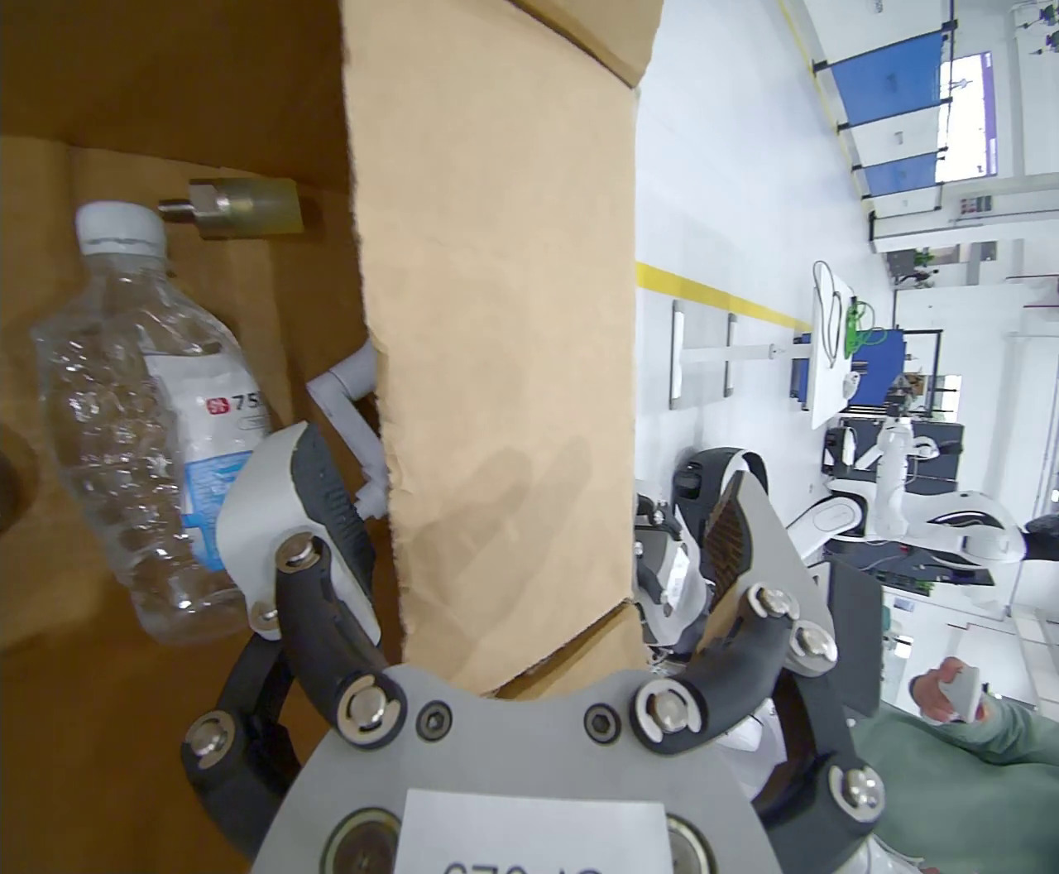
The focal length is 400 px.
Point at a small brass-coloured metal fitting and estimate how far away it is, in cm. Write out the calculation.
Position in the image: (241, 207)
Edges: (230, 178), (231, 239)
Apparent span = sqrt((231 - 230)^2 + (239 - 178)^2) = 61 px
Physical span ≈ 2.7 cm
Distance = focal length * physical span / apparent span = 400 * 2.7 / 61 = 17.7 cm
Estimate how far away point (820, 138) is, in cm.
375.0
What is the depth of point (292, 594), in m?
0.08
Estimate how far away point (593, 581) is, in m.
0.17
